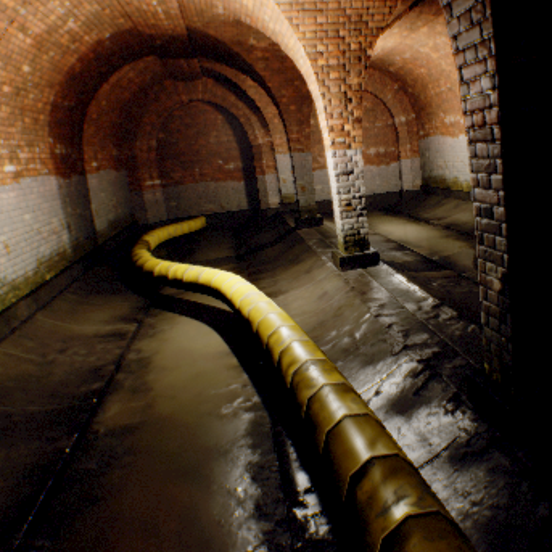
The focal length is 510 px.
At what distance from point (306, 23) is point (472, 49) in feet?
14.7

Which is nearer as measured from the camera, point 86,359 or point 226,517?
point 226,517

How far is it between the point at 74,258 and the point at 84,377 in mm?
4966

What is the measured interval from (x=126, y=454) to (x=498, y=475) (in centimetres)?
315

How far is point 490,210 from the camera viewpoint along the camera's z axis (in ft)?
9.58

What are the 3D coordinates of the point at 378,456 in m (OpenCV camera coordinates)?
(0.56, 0.95, 2.71)

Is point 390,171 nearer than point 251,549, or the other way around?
point 251,549

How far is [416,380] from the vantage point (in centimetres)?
409

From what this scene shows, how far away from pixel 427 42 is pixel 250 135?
21.8ft

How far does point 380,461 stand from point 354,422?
1.41 feet

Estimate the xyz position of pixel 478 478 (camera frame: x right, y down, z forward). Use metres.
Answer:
(1.19, 1.18, 2.88)

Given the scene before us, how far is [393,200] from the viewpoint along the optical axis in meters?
17.9

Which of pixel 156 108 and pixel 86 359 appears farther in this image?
pixel 156 108

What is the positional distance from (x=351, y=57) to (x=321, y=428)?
18.1 ft

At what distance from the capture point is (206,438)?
15.5 ft

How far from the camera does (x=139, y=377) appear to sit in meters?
6.35

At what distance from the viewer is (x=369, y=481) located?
257cm

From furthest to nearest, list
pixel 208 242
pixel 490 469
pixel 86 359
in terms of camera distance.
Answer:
pixel 208 242 > pixel 86 359 > pixel 490 469

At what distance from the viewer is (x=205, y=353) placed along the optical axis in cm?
676

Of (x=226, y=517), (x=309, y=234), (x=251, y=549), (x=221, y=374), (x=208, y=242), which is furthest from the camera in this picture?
(x=208, y=242)

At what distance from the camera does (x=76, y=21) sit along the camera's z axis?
8390mm

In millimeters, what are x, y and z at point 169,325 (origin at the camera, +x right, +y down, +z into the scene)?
(-1498, 727, 8132)

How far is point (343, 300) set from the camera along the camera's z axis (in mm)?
6646
